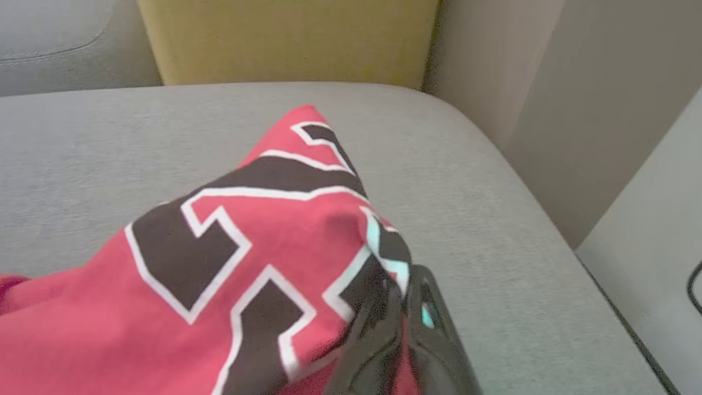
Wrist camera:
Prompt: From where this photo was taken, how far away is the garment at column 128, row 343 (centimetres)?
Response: 10.9 cm

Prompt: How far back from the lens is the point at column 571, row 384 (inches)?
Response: 6.8 in

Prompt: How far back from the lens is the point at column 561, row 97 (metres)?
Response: 0.368 m

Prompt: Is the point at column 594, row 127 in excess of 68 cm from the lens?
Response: no

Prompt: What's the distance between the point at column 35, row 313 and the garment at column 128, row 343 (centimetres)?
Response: 4.2 cm

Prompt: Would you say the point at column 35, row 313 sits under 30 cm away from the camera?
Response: yes

